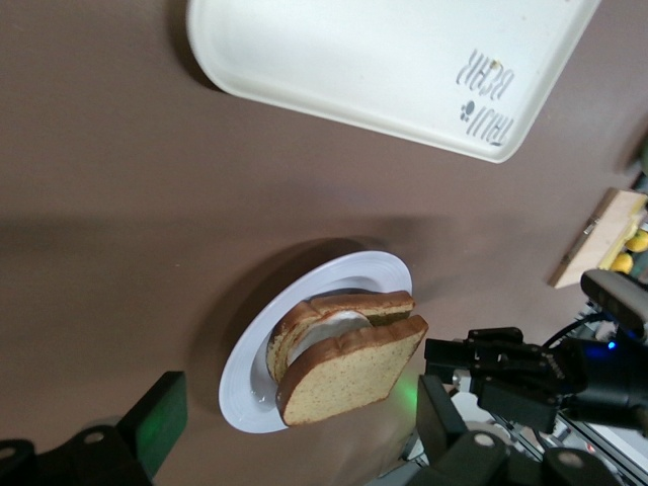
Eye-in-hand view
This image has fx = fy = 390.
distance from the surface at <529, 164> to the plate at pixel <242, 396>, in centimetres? 44.0 centimetres.
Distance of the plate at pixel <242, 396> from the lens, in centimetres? 34.2 centimetres.
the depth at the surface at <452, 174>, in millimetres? 411 millimetres.
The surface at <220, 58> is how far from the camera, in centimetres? 21.0 centimetres.
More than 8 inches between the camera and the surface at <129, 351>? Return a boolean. True
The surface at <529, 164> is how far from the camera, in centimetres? 50.3 centimetres.
